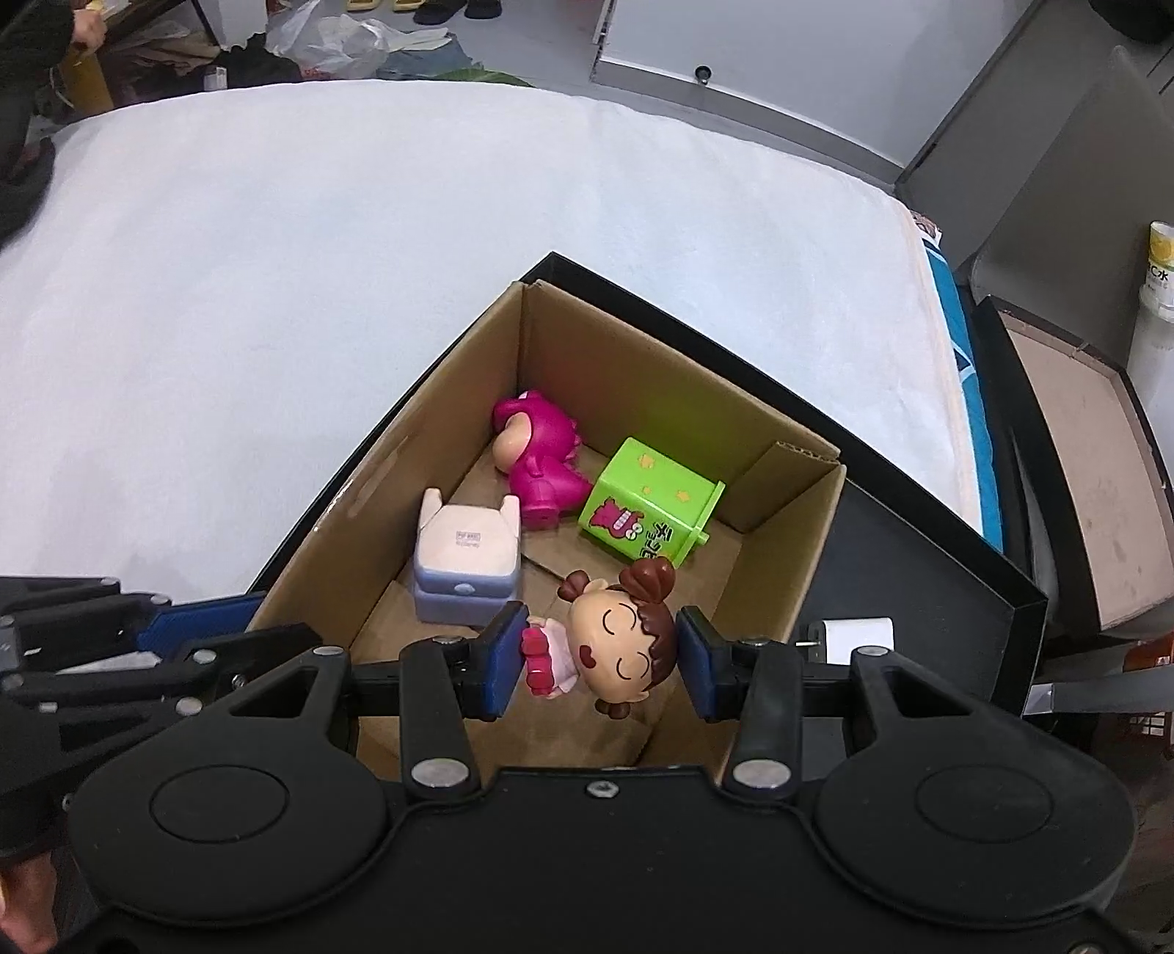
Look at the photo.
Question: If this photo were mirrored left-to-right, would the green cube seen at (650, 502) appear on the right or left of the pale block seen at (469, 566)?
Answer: left

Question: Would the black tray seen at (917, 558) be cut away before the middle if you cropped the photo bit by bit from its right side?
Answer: yes

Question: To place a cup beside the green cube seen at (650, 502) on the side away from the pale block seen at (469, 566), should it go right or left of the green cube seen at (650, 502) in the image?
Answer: right

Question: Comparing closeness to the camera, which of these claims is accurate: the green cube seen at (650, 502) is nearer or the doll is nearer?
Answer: the doll is nearer

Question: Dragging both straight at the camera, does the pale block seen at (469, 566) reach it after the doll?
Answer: yes

